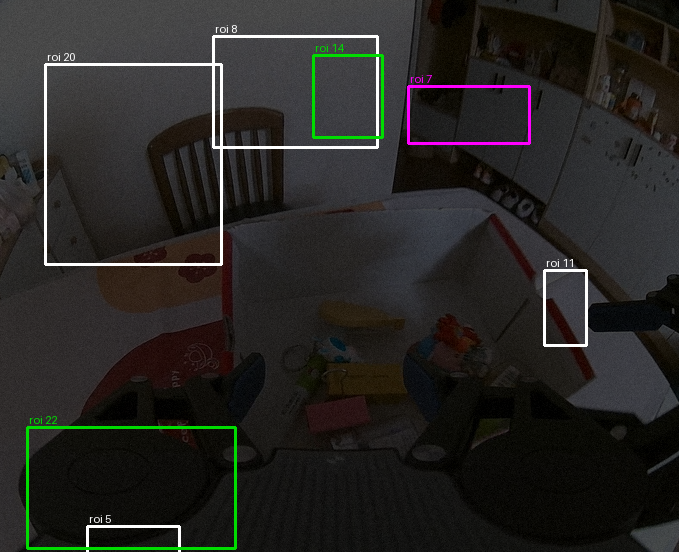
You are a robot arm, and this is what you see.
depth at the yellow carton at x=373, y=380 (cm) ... 26.4
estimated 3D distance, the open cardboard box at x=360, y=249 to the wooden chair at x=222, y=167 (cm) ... 87.9
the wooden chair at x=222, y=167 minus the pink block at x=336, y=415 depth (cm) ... 77.1
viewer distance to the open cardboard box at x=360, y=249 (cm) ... 32.5
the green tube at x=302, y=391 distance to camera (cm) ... 26.8
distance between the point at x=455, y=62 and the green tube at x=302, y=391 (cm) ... 305.7
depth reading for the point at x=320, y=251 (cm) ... 31.5
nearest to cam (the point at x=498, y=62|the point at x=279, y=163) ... point at x=279, y=163
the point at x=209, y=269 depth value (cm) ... 40.3
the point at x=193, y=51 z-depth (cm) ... 71.1
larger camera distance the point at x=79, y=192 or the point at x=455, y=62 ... point at x=455, y=62
